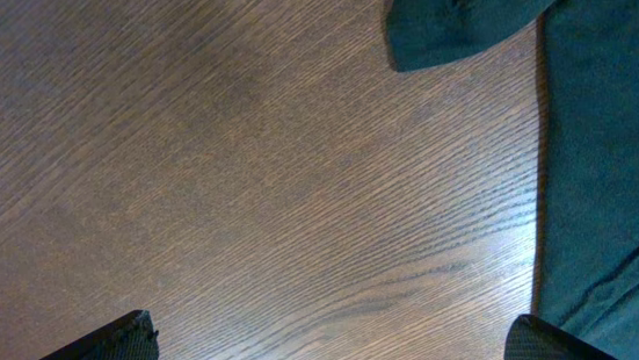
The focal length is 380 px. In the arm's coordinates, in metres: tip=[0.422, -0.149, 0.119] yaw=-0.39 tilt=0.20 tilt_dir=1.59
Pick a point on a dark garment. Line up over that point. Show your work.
Dark garment: at (624, 33)
Going straight down, the gripper lands at: (350, 202)
Gap right in the picture ≈ 0.131 m
Gap up in the picture ≈ 0.089 m
Picture right, in the arm's axes = (cos(yaw), sin(yaw)) = (cos(-0.39), sin(-0.39)) = (0.925, -0.380)
Picture up, in the arm's axes = (-sin(yaw), cos(yaw)) = (0.380, 0.925)
Move = gap right × picture right + gap up × picture up = 0.131 × (0.925, -0.380) + 0.089 × (0.380, 0.925) = (0.155, 0.033) m
Target = tip + move = (0.422, -0.149) + (0.155, 0.033) = (0.577, -0.116) m
Length of the move = √(0.155² + 0.033²) = 0.158 m
Lined up to begin with (within 0.02 m)? 0.158 ≥ 0.02, so no
